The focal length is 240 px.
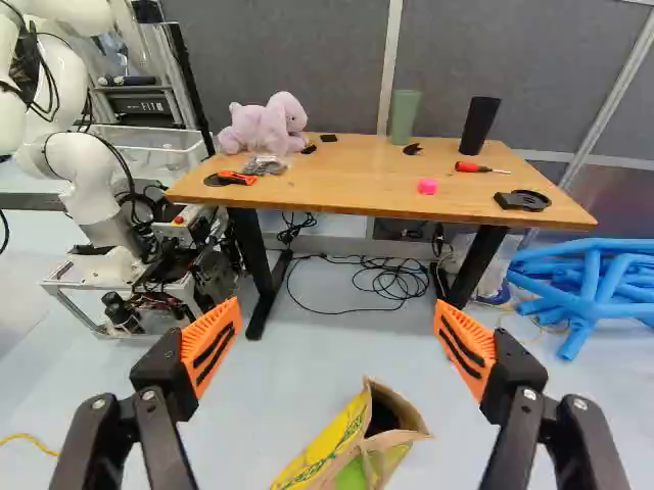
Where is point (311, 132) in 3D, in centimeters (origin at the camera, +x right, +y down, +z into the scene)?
(-11.3, -55.1, 108.7)

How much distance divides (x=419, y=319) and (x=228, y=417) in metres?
0.878

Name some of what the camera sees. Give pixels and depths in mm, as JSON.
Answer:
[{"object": "floor", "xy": [277, 378], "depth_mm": 956}, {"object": "tabletop", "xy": [347, 181], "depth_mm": 691}]

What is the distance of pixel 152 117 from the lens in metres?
2.930

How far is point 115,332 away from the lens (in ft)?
3.277

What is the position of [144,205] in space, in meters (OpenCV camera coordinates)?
(-0.658, -0.172, 0.829)

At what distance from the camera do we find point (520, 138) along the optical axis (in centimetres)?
105.0

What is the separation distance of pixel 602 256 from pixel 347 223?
1314 mm

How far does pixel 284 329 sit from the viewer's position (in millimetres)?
1120

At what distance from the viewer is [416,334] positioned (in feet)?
3.642

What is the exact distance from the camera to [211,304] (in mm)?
996

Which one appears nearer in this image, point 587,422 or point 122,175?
point 587,422

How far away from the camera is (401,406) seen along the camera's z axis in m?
0.625

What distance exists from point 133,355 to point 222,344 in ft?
4.045

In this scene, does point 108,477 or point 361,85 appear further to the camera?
point 361,85

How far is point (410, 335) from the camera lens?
1.106m

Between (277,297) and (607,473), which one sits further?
(277,297)

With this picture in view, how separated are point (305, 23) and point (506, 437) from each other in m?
1.238
